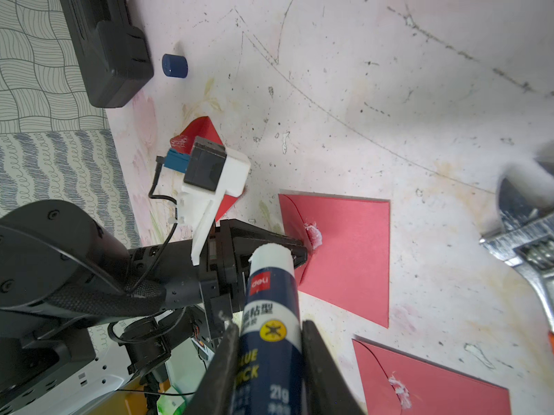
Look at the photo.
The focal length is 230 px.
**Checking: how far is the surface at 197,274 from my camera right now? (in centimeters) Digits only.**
20.1

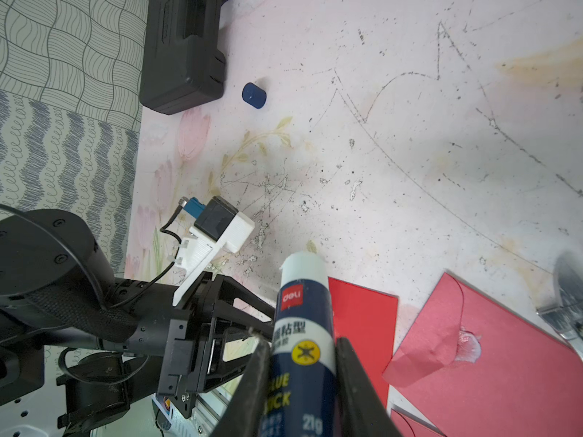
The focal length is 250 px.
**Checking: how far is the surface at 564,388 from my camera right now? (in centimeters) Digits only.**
15.9

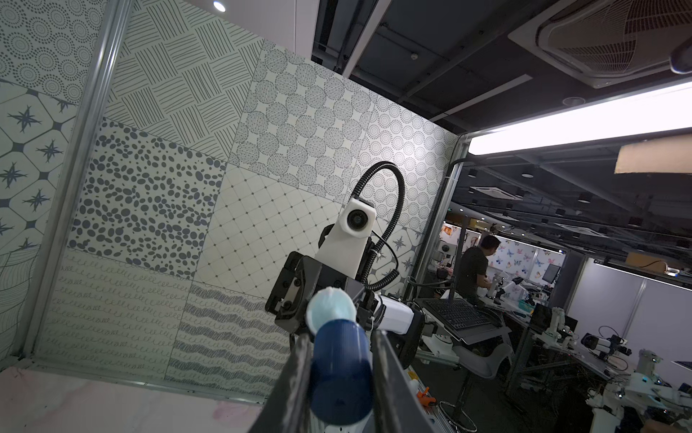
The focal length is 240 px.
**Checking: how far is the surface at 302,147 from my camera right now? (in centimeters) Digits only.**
73.0

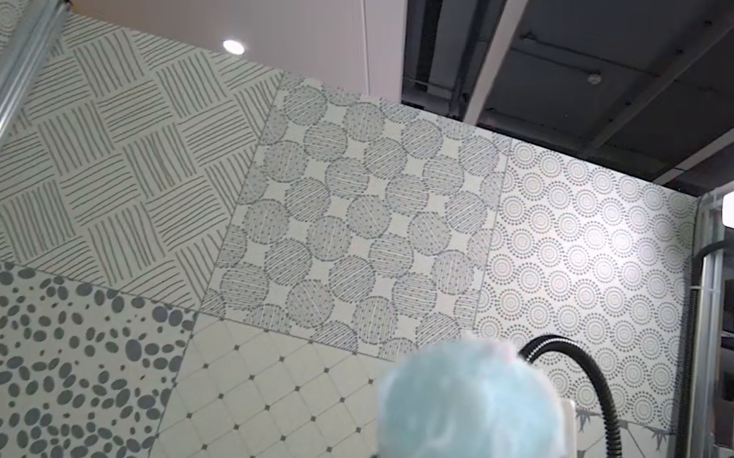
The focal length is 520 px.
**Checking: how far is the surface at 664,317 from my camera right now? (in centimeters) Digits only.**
72.5

